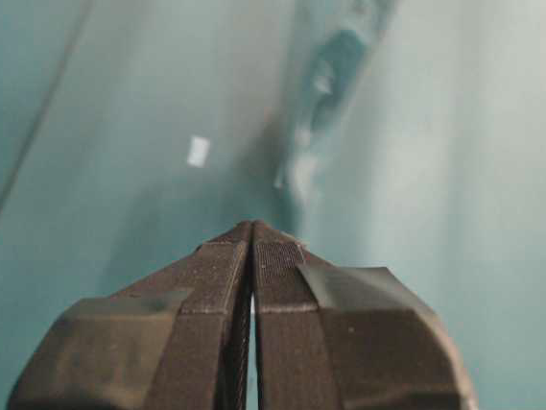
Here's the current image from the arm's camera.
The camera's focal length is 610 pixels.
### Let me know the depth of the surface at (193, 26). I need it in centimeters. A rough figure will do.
39 centimeters

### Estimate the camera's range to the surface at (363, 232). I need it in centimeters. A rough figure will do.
33 centimeters

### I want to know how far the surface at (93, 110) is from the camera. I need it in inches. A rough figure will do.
13 inches

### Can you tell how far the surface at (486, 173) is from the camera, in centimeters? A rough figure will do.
37 centimeters

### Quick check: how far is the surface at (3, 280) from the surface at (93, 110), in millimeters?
108 millimeters

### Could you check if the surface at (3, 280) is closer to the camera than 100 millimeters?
No

